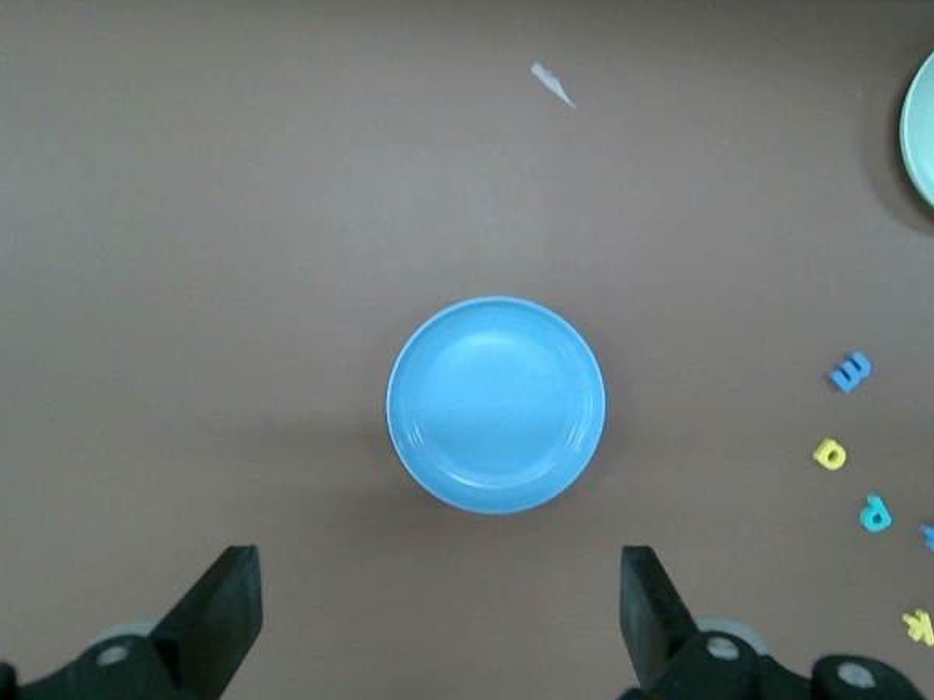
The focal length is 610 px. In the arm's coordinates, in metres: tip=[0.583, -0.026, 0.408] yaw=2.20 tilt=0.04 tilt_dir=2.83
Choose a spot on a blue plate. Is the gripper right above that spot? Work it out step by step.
Blue plate: at (497, 403)
Where the gripper would land: (455, 367)
Error right in the image ≈ 0.039 m
Error up in the image ≈ -0.035 m
Image right, in the arm's axes = (cos(yaw), sin(yaw)) = (cos(2.20), sin(2.20)) = (-0.589, 0.808)
Image up, in the arm's axes = (-sin(yaw), cos(yaw)) = (-0.808, -0.589)
Move = error right · image right + error up · image up = 0.039 · (-0.589, 0.808) + (-0.035) · (-0.808, -0.589) = (0.005, 0.052) m
Target = tip + move = (0.583, -0.026) + (0.005, 0.052) = (0.588, 0.026) m
Distance to move = √(0.005² + 0.052²) = 0.052 m
Lined up (within 0.02 m)? 0.052 ≥ 0.02, so no
